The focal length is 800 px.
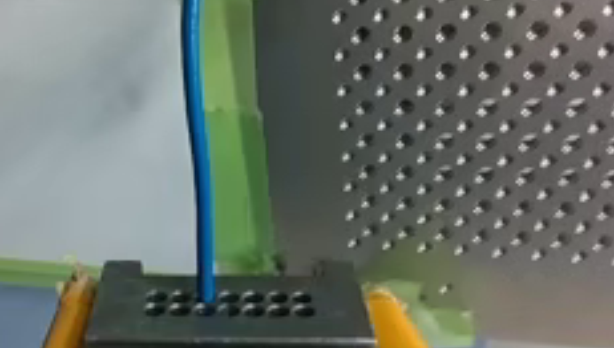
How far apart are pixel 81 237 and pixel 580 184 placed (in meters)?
0.308

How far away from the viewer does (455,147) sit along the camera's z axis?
426 mm

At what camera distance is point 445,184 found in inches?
17.28

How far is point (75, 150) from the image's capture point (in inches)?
18.93

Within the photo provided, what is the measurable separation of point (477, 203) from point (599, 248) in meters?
0.067

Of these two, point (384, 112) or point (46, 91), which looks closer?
point (384, 112)

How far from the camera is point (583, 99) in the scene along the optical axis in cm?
39.8

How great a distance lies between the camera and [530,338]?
1.601ft

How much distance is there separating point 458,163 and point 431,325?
0.107 m

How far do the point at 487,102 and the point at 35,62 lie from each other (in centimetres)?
25.1

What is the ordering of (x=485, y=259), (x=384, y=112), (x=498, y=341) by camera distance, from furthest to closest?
(x=498, y=341) > (x=485, y=259) > (x=384, y=112)

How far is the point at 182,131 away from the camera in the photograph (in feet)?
1.491

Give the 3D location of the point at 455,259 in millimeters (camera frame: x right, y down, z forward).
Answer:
(84, 48, 466)

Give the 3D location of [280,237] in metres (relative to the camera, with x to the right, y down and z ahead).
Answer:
(-0.016, 0.039, 0.484)

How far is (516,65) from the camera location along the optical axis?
39.5cm

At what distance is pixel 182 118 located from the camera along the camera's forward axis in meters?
0.449

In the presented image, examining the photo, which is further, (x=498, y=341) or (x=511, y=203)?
(x=498, y=341)
